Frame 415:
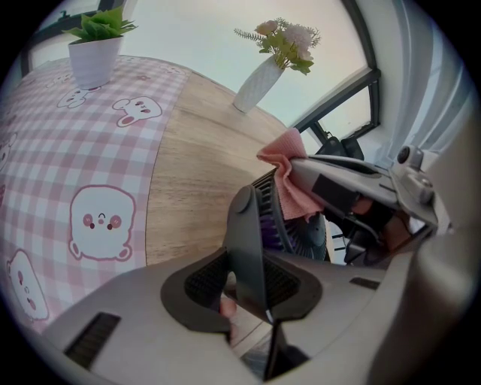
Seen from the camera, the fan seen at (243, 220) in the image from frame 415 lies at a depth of 10.8 centimeters.
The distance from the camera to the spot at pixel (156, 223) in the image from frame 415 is 10.3 centimeters.
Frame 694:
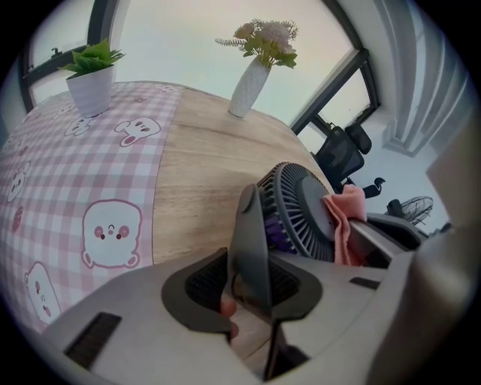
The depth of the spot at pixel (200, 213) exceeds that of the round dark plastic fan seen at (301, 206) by 2.6 centimeters.
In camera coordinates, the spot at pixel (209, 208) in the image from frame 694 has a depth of 14.8 centimeters.
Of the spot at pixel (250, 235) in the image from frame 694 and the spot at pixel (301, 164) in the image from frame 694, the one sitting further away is the spot at pixel (301, 164) in the image from frame 694.
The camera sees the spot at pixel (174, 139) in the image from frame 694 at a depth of 17.7 centimeters.
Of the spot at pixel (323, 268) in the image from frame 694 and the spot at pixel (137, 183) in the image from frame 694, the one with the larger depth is the spot at pixel (137, 183) in the image from frame 694.
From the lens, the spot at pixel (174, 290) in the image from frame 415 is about 3.8 centimeters away.
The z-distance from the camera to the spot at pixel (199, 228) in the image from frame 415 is 12.9 centimeters.
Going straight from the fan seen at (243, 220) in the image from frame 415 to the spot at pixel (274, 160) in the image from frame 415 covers 7.4 centimeters.
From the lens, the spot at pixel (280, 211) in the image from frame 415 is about 9.7 centimeters away.
